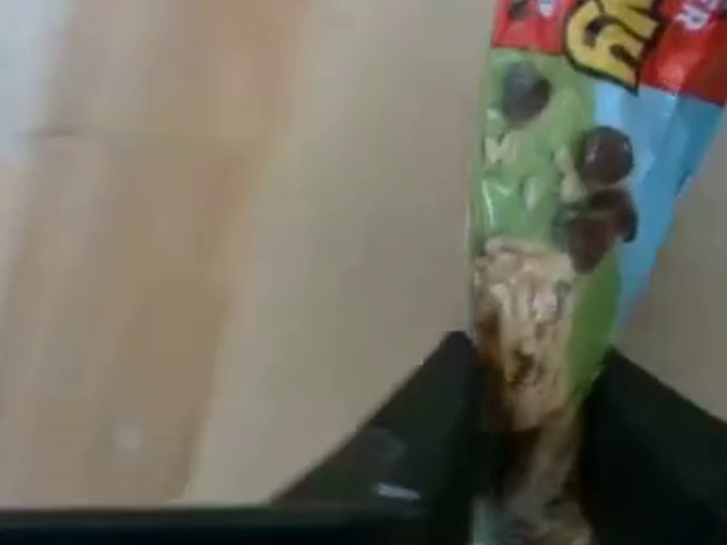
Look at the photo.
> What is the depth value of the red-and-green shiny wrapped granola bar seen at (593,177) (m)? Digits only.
0.079
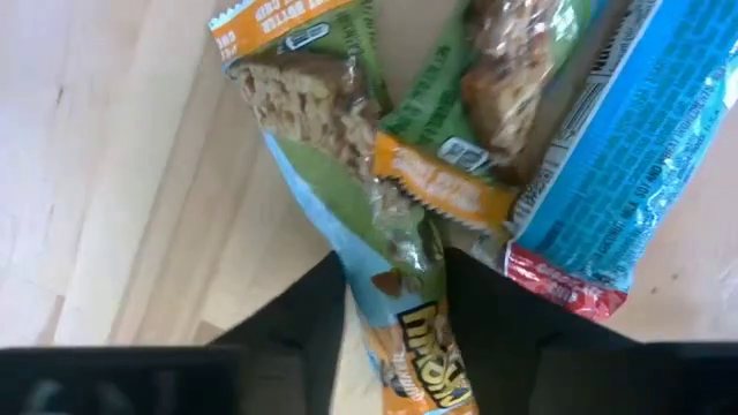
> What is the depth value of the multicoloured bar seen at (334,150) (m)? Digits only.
0.083
